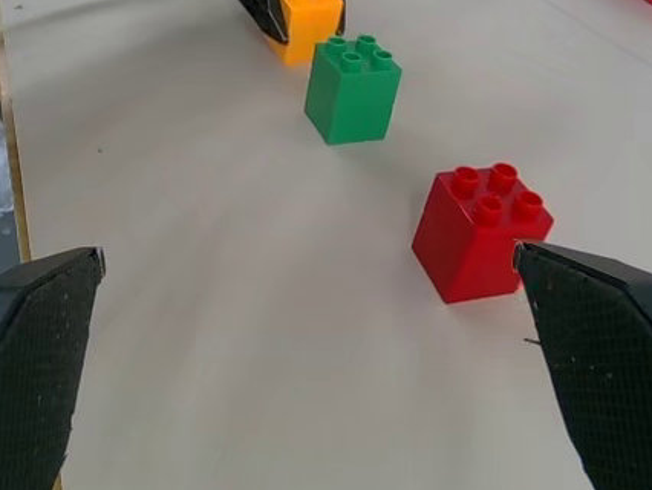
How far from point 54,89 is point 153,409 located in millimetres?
185

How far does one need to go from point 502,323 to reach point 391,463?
0.230ft

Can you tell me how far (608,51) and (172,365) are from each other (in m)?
0.369

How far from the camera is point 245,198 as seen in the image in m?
0.245

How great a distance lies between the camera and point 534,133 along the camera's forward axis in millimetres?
314

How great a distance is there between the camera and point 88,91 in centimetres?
28.5

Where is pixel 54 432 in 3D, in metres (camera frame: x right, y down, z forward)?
(-0.036, 0.025, 0.078)

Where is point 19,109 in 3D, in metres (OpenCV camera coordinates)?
(-0.141, -0.062, 0.265)

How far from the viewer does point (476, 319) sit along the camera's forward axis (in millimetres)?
216

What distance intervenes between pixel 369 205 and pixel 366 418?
0.098 meters

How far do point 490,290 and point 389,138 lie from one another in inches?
4.06

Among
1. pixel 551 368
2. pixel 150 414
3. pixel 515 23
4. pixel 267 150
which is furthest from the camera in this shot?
pixel 515 23

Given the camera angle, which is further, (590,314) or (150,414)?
(150,414)

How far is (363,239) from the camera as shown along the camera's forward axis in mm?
238

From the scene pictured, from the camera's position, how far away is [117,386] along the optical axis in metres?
0.174

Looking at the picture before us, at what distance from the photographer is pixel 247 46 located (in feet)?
1.114

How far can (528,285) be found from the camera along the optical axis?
0.336 feet

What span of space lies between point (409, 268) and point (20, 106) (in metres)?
0.191

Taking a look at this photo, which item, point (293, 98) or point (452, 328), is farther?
point (293, 98)

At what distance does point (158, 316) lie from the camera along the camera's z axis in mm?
195

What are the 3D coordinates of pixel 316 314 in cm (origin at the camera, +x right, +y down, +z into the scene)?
(-0.4, 2.3, 20.6)

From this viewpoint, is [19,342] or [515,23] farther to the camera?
[515,23]

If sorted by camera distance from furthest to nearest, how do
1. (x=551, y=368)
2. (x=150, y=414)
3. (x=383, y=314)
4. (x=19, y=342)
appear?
(x=383, y=314) > (x=150, y=414) > (x=551, y=368) > (x=19, y=342)
